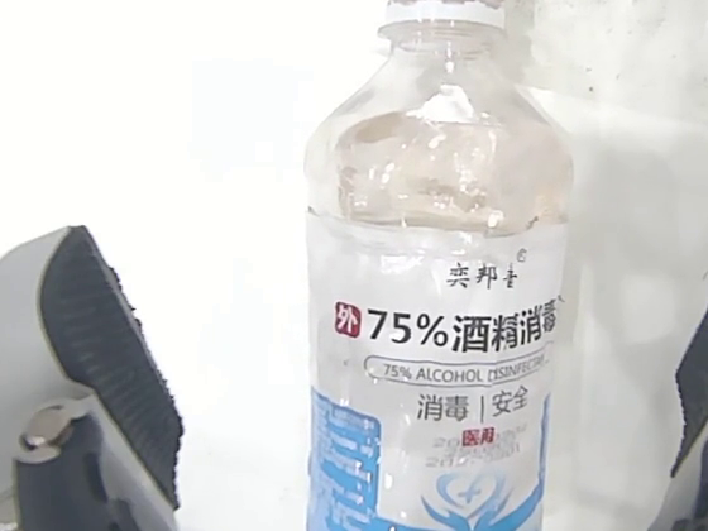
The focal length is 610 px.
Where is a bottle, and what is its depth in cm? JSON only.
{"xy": [438, 180], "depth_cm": 12.9}
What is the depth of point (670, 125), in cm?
16.7
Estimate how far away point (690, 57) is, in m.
0.162
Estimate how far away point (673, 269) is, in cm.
17.5
